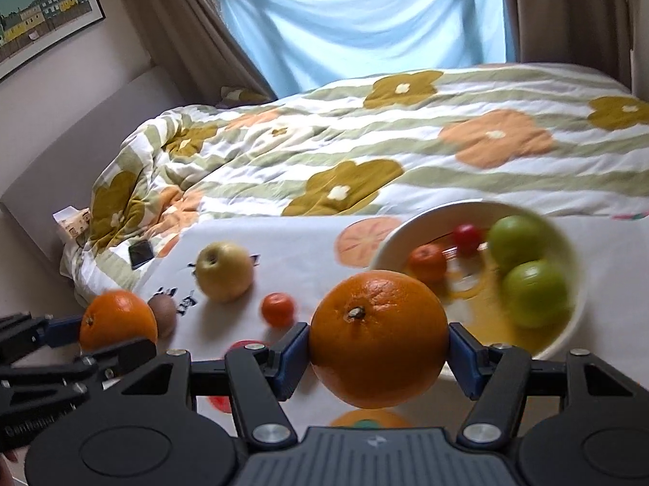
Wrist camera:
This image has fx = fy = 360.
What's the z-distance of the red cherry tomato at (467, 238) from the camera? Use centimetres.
Roughly 34.8 cm from the viewpoint.
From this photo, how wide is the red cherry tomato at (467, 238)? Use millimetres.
I'd say 31 mm.
